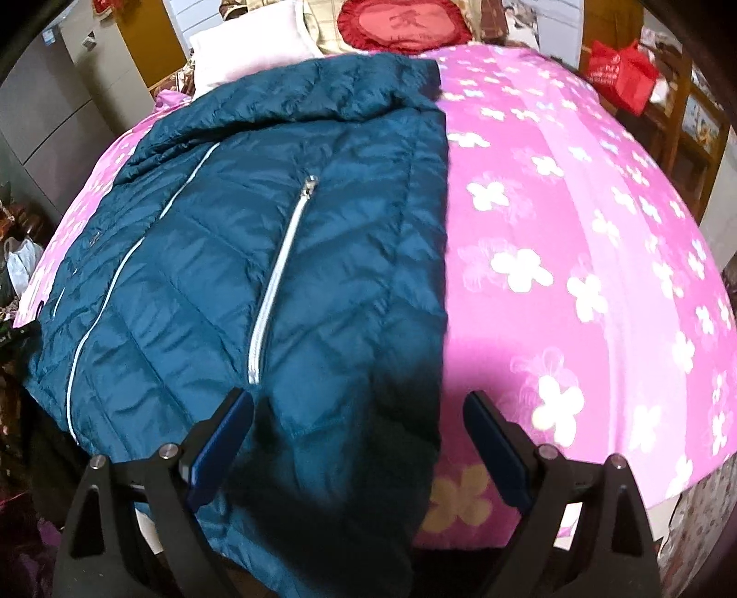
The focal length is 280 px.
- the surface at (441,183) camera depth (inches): 7.3
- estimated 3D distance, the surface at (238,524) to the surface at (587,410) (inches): 7.7
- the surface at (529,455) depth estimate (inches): 2.6
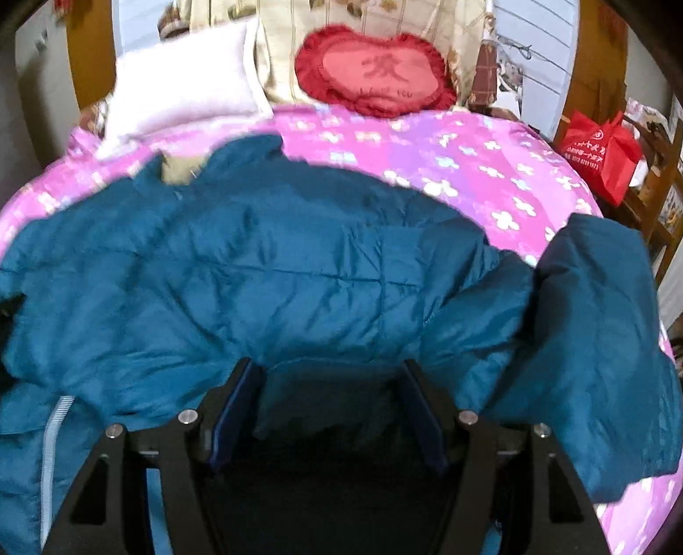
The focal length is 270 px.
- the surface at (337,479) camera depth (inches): 2.8
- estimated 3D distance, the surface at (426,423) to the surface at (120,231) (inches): 8.3
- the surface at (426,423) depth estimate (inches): 2.8
